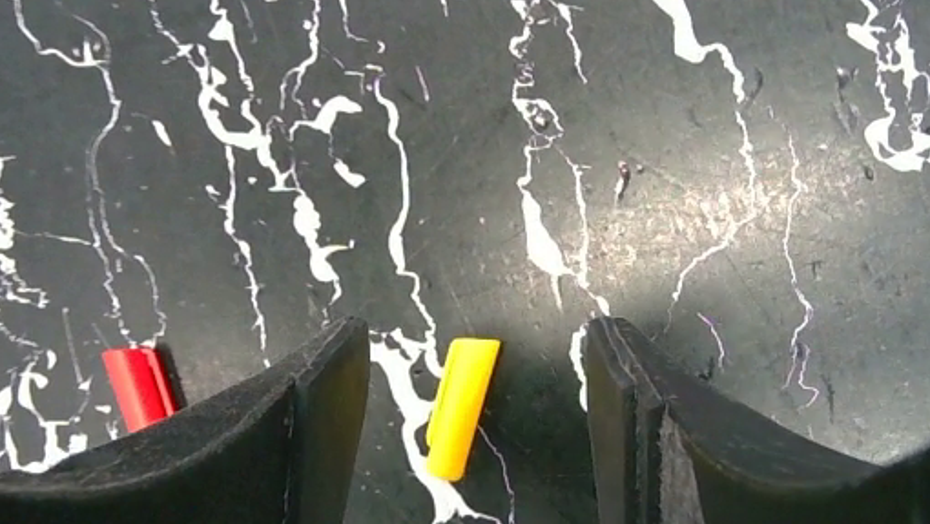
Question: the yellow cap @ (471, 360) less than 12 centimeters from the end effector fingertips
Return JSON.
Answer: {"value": true}

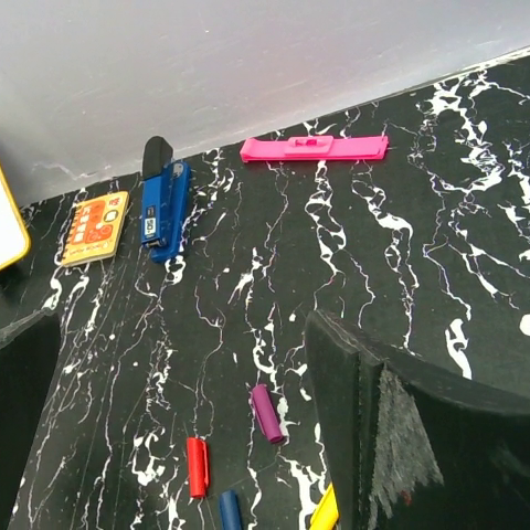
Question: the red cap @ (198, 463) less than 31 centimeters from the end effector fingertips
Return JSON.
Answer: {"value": true}

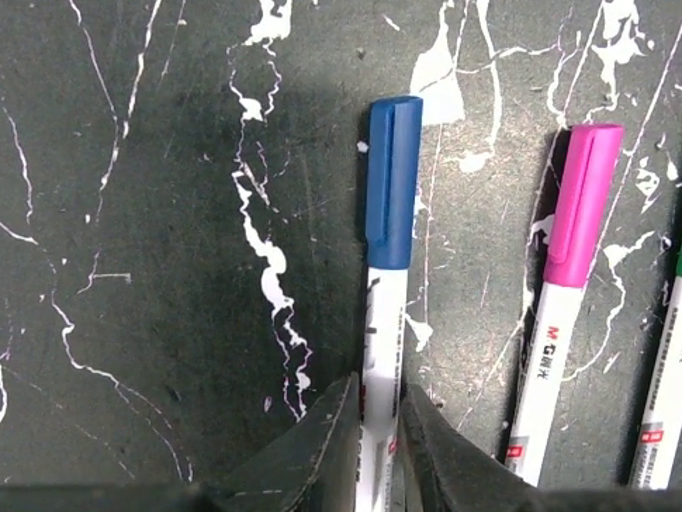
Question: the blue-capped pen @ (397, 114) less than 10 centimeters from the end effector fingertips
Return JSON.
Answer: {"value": true}

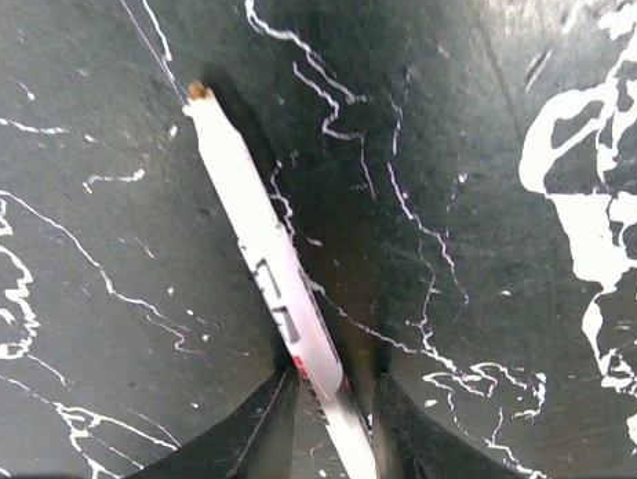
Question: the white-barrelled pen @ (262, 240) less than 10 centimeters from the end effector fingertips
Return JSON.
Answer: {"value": true}

